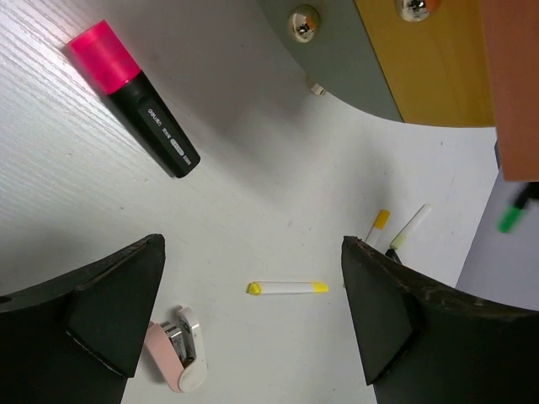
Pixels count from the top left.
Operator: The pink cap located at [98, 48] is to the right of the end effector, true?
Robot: no
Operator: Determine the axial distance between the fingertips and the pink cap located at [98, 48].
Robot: approximately 0.101 m
